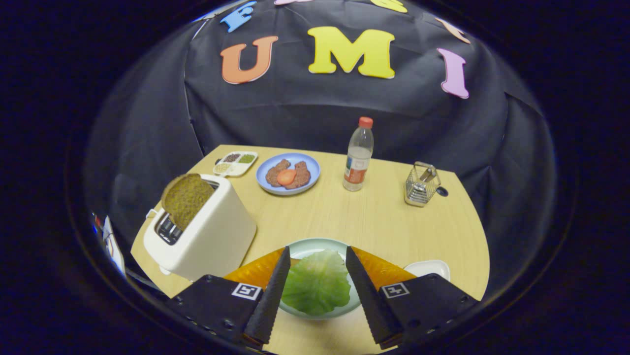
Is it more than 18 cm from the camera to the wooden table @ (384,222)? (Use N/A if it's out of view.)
yes
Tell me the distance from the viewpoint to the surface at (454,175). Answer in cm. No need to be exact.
The surface at (454,175) sits about 52 cm away.
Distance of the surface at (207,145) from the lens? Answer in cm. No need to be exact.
Roughly 78 cm.
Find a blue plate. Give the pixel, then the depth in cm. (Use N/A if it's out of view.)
(311,167), 54 cm
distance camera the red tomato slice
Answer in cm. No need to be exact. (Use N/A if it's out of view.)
Depth: 48 cm.
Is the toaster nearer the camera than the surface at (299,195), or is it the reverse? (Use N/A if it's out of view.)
Going with the toaster.
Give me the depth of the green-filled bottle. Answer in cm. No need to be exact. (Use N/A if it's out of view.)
N/A
